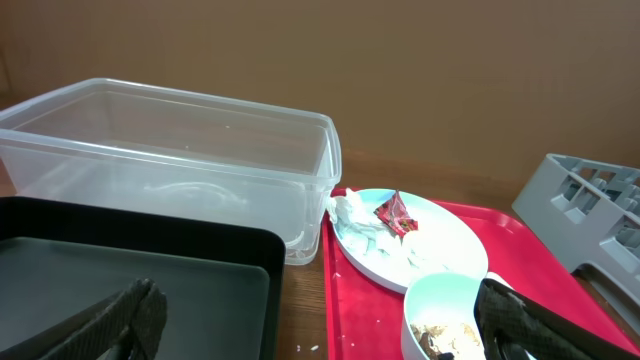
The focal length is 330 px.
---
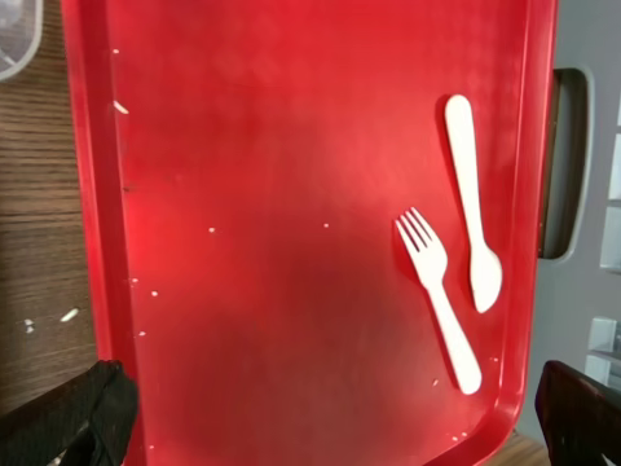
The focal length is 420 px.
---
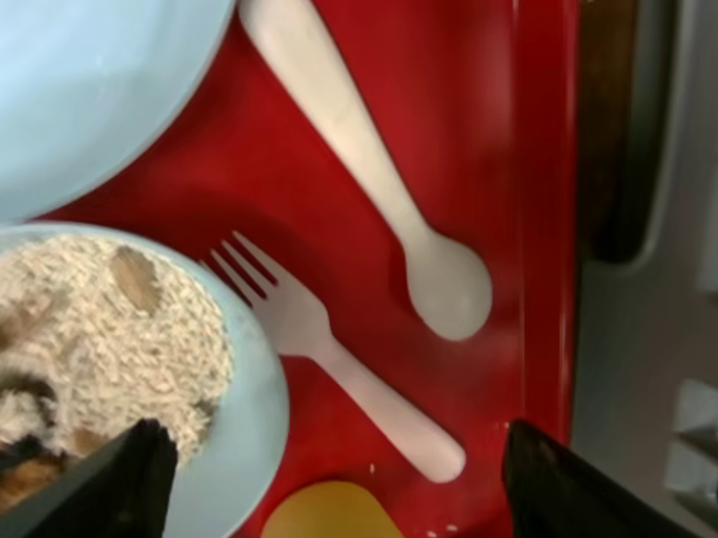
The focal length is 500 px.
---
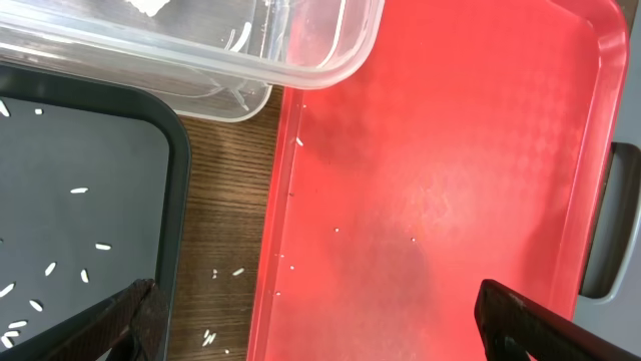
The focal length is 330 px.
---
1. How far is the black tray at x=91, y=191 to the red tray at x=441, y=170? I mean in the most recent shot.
21 centimetres.
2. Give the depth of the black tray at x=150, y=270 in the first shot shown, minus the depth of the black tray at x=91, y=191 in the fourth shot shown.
14 centimetres.
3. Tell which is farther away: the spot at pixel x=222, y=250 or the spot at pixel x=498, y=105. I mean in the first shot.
The spot at pixel x=498, y=105.
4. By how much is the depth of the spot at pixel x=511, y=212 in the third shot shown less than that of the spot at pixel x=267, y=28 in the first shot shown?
32 centimetres.
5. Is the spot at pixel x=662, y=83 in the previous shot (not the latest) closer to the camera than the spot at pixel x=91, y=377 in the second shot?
No.
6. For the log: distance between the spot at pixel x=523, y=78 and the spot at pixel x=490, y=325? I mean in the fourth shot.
23 centimetres.
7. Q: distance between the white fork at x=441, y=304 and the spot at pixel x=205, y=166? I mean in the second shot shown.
18 centimetres.
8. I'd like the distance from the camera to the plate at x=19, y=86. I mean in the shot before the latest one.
13 centimetres.
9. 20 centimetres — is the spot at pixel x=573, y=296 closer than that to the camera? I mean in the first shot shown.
No.
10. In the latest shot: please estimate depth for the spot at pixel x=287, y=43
17 centimetres.
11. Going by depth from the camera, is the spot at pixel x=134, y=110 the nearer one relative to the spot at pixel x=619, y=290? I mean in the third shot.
Yes.
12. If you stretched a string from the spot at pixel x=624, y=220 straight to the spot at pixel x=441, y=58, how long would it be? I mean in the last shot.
24 centimetres.
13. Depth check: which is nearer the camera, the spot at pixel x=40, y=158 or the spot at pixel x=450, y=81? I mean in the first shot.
The spot at pixel x=40, y=158.
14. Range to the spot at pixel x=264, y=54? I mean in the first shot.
54 centimetres.
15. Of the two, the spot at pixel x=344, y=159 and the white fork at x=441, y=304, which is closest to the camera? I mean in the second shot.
The spot at pixel x=344, y=159.
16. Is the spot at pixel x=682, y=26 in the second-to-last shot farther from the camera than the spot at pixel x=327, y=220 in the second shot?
No.
